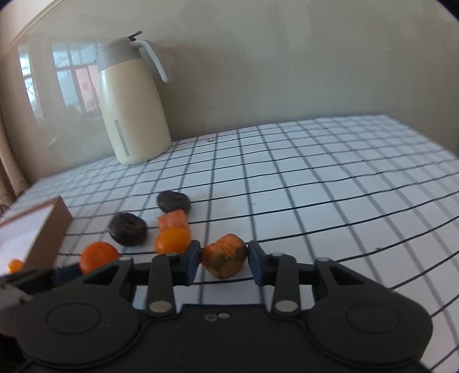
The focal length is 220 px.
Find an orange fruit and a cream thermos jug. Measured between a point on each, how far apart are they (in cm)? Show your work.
Orange fruit: pixel (172, 240), depth ≈ 17.8 cm
Cream thermos jug: pixel (132, 113), depth ≈ 36.5 cm
Difference across the image ≈ 23.7 cm
Depth difference = 36.5 − 17.8 = 18.7 cm
Straight-line distance = √(difference across the image² + depth difference²) = √(23.7² + 18.7²) = 30.2 cm
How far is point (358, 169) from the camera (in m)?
0.26
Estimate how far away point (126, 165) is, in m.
0.43
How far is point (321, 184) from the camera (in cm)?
24.5
